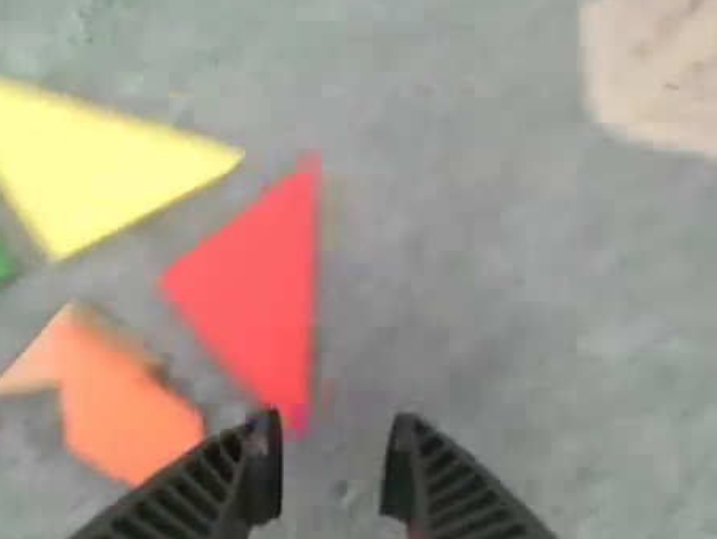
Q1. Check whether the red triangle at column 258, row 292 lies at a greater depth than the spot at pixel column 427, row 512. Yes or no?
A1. yes

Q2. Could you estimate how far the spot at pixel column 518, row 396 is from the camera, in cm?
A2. 25.5 cm.

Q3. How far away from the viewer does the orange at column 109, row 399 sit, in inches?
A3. About 8.2 in from the camera.

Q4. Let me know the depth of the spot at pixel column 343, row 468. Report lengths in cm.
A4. I'd estimate 22.8 cm.

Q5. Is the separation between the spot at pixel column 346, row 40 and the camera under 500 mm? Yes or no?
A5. yes

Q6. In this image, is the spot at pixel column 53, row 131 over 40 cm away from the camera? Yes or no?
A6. no

